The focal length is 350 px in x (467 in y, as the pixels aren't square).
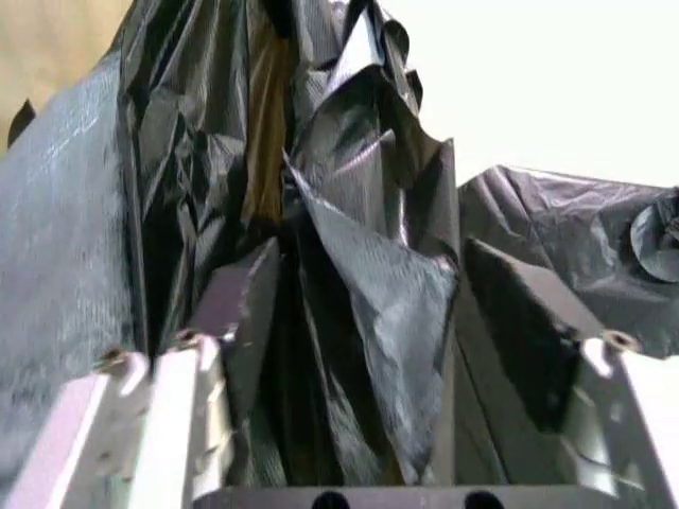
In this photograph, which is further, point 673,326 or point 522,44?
point 522,44

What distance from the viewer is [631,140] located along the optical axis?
1.215 feet

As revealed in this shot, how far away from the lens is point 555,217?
379 mm

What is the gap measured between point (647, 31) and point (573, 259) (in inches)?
8.74

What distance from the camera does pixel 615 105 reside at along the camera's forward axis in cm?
38.7

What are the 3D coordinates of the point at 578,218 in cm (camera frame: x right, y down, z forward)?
(26.1, -3.0, 36.5)

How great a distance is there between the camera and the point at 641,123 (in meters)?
0.369

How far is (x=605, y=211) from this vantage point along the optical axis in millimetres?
351

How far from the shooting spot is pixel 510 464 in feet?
1.118

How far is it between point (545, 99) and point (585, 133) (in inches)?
2.41

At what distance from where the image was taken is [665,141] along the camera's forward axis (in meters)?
0.352

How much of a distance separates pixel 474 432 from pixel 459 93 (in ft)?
1.175

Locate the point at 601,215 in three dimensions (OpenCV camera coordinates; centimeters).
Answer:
(27.6, -3.2, 35.2)

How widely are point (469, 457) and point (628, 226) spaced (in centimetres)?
23.6

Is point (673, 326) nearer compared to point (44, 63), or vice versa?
point (673, 326)

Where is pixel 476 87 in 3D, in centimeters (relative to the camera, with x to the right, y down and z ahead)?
(20.8, -18.5, 50.0)

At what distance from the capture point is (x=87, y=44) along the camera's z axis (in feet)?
1.572

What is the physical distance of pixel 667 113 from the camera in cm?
35.7

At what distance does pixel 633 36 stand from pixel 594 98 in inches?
2.51

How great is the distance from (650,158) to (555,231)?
4.23 inches

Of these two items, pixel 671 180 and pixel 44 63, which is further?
pixel 44 63
